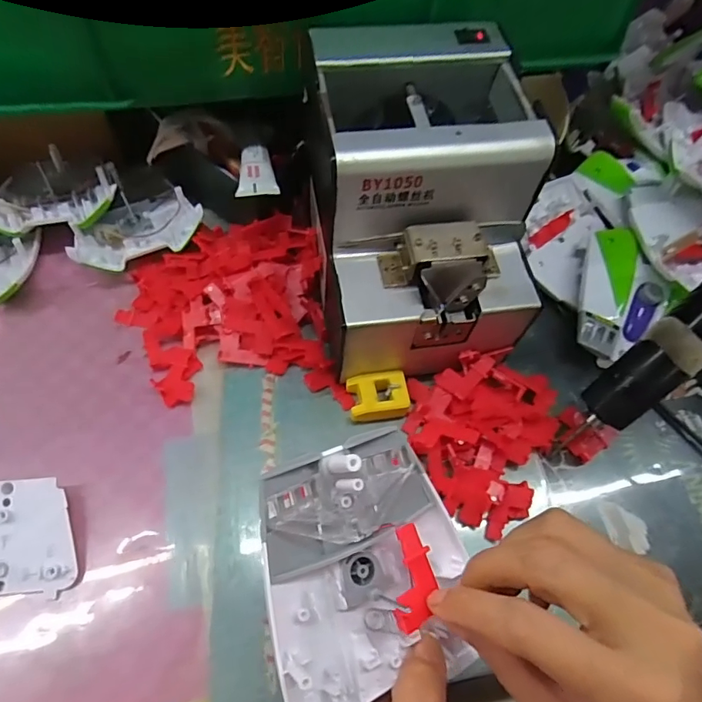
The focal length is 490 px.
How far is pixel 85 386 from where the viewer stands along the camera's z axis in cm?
33.9

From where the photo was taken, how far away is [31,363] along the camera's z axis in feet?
1.130

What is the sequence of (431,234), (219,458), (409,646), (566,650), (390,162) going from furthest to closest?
1. (219,458)
2. (431,234)
3. (390,162)
4. (409,646)
5. (566,650)

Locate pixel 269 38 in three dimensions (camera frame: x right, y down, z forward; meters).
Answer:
(-0.052, -0.197, 0.325)

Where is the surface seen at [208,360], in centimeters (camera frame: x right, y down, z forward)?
(-10.4, 0.8, 35.3)

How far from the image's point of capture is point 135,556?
0.286 meters

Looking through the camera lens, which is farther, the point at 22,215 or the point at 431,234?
the point at 22,215

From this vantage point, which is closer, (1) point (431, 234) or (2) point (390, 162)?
(2) point (390, 162)

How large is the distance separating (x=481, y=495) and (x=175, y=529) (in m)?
0.192

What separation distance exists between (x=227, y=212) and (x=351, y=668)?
343mm

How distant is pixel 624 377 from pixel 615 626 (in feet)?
0.606

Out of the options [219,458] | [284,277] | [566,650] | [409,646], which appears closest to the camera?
[566,650]

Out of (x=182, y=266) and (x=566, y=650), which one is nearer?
(x=566, y=650)

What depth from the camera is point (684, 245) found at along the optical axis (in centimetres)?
35.0

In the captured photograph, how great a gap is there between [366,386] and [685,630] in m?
0.217

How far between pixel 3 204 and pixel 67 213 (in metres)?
0.049

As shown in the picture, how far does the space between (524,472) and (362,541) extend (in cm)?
17.6

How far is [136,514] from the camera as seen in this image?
0.298 metres

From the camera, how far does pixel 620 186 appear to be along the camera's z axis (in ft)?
1.334

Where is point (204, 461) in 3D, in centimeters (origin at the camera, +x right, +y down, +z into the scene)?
(-9.8, 7.4, 32.0)

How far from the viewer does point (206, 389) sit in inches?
13.55

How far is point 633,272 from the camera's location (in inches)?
14.43

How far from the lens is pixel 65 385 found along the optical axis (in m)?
0.338
